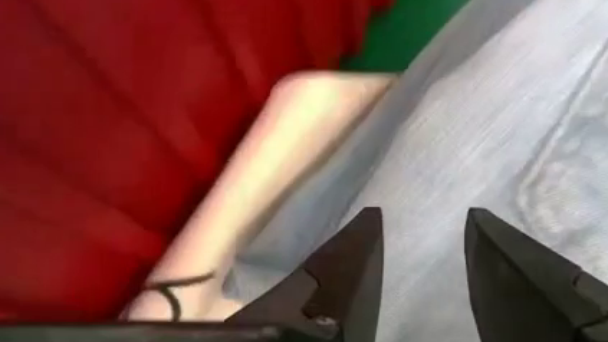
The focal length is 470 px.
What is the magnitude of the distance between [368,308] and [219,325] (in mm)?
48

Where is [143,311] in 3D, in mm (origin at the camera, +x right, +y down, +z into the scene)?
(-51, 45, 161)

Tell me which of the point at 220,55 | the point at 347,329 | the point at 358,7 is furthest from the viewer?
the point at 358,7

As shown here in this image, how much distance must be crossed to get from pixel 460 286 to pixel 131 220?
107mm

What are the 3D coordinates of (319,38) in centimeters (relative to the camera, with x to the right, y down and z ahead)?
(0.7, -5.6, 19.4)

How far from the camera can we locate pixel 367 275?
0.250 feet

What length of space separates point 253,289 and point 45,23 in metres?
0.10

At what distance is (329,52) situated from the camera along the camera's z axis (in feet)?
0.69

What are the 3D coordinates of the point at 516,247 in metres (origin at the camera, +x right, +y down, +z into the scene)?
(0.037, 0.014, 0.078)

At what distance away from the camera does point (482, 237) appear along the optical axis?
0.09 meters

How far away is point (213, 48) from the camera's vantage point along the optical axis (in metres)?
0.14

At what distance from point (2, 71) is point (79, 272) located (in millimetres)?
67

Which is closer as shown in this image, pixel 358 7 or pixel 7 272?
pixel 7 272

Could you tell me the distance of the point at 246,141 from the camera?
175 millimetres

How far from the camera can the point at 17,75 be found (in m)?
0.10

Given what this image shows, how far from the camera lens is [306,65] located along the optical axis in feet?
0.64

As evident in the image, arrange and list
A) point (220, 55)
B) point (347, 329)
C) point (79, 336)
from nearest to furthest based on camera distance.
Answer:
point (79, 336) → point (347, 329) → point (220, 55)

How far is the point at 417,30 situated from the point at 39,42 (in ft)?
0.60

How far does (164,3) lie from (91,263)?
0.252ft

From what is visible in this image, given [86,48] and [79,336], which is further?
[86,48]

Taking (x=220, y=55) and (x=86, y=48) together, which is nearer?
(x=86, y=48)

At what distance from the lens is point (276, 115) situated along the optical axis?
175mm

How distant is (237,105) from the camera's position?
167 mm
